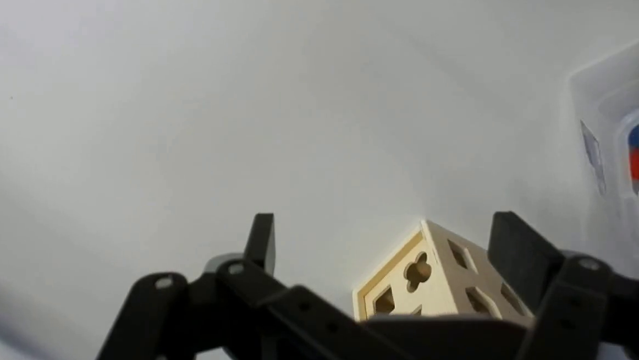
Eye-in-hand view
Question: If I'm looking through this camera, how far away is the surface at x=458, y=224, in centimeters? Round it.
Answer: About 45 cm

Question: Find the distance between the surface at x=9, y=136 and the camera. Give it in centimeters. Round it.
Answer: About 38 cm

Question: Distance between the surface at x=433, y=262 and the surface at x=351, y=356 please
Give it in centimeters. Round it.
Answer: About 35 cm

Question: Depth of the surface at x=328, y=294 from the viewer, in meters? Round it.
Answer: About 0.51 m

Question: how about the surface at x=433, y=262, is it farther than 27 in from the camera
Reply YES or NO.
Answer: NO

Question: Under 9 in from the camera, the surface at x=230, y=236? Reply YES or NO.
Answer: NO

